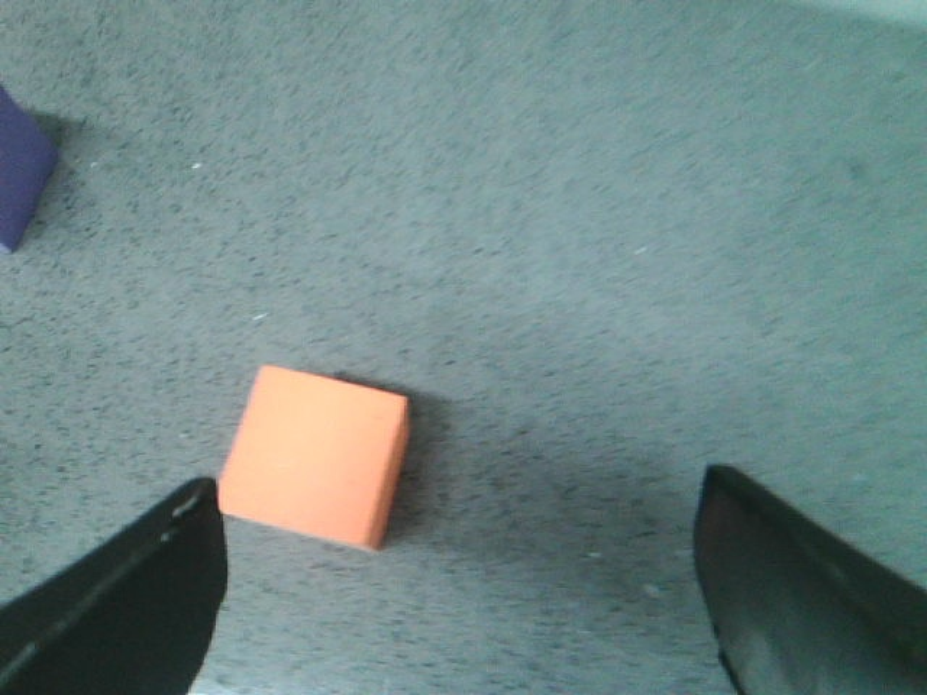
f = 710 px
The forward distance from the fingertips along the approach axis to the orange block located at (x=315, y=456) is fifteen centimetres.
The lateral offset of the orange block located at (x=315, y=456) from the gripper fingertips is six centimetres left.
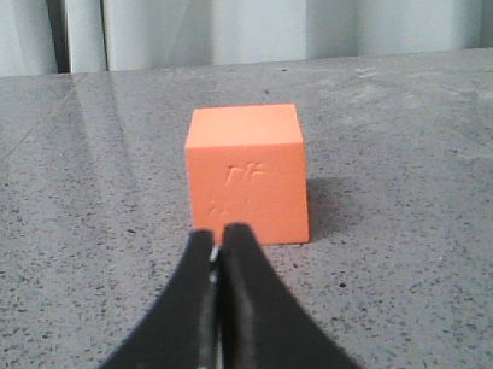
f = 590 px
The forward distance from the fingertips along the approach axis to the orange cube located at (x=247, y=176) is eighteen centimetres.
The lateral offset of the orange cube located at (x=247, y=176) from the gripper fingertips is one centimetre right.
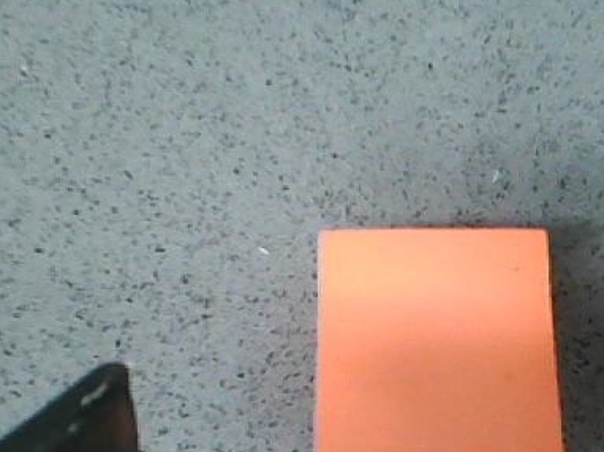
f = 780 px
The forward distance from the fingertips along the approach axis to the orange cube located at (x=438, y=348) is seven centimetres.
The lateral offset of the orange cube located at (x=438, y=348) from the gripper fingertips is one centimetre right.
